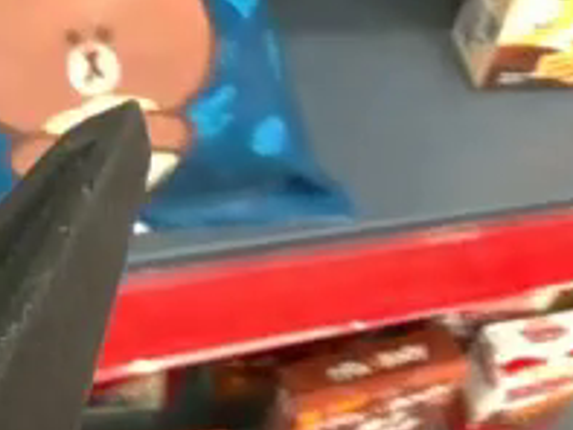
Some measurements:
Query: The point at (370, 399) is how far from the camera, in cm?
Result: Approximately 61.8 centimetres
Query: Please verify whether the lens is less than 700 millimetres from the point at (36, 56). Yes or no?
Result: Yes
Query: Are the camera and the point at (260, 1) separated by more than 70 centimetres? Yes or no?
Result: No
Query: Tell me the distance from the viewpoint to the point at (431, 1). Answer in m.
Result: Approximately 0.490 metres
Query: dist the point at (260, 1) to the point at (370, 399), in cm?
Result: Approximately 33.6 centimetres
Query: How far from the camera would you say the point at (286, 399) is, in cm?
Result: Approximately 60.6 centimetres
